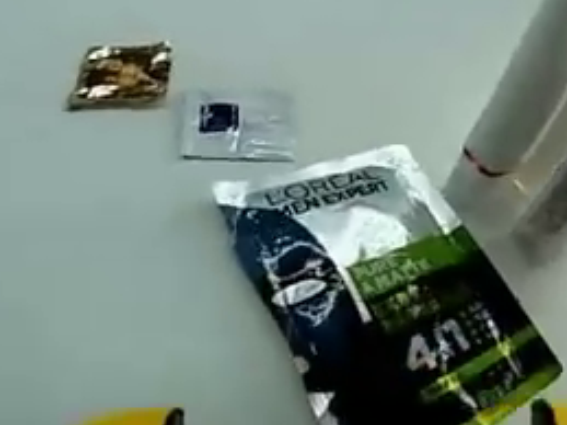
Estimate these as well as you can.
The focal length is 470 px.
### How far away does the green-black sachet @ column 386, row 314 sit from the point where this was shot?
19.9 cm

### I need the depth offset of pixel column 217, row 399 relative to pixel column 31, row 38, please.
-12.9 cm

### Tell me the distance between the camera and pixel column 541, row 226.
21.5 cm

